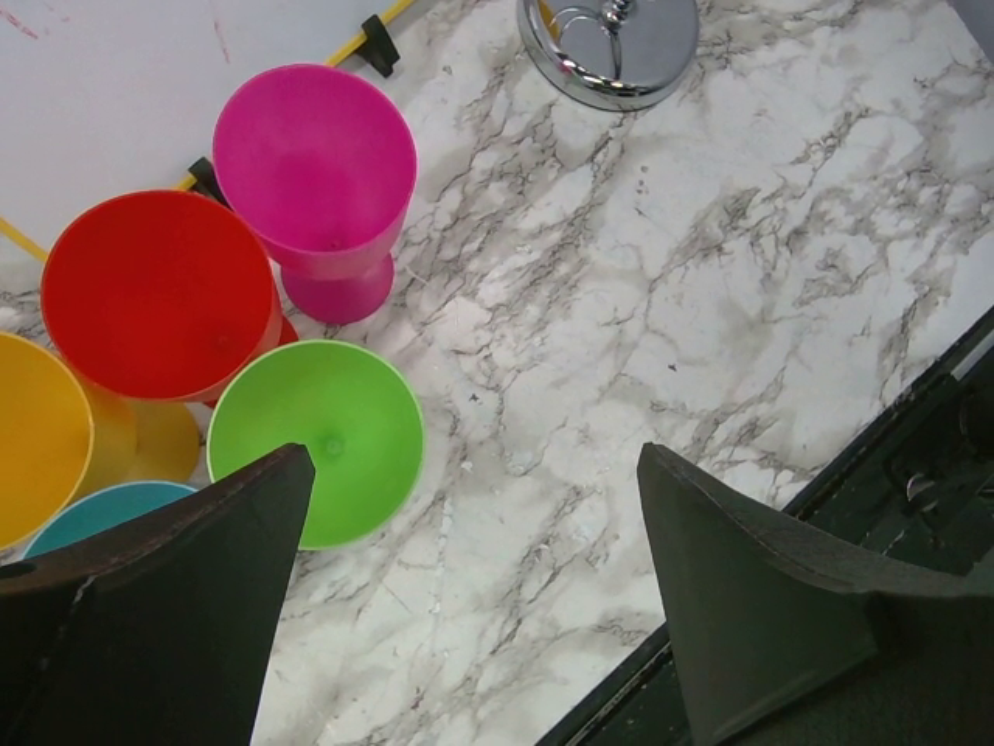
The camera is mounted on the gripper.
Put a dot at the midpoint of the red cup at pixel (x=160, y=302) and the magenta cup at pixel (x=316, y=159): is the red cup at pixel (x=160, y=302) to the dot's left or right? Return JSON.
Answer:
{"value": "left"}
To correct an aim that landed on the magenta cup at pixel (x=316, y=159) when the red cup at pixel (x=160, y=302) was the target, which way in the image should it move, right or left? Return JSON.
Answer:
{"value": "left"}
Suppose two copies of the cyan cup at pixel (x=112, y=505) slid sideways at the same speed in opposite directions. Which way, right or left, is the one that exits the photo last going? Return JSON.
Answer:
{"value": "right"}
